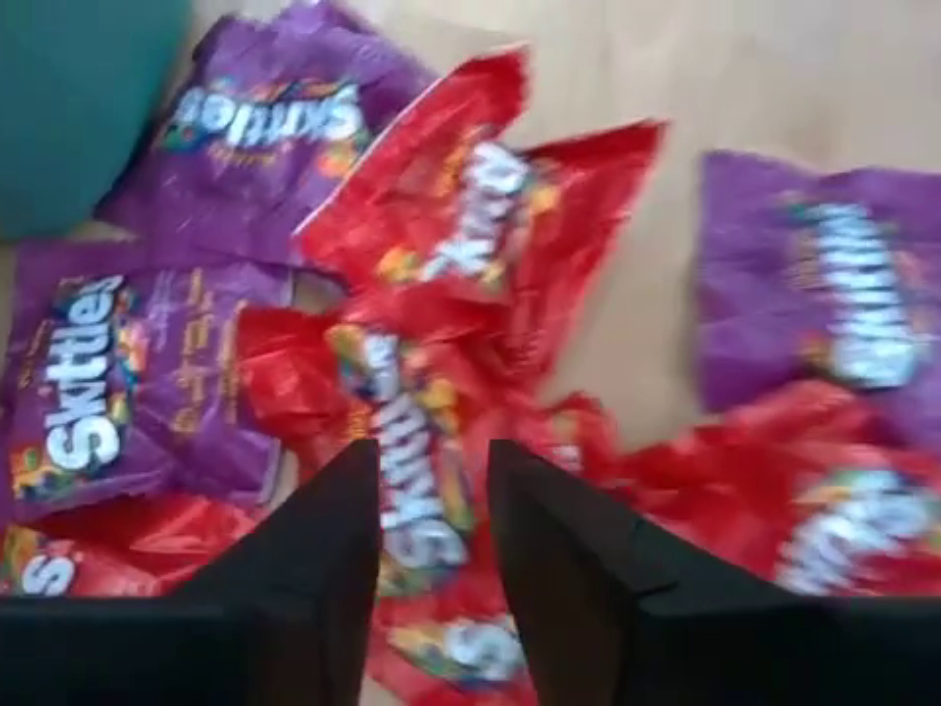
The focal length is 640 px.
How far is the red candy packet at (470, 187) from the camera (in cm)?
15.7
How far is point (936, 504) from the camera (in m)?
0.130
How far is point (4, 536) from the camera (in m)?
0.137
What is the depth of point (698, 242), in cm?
17.2
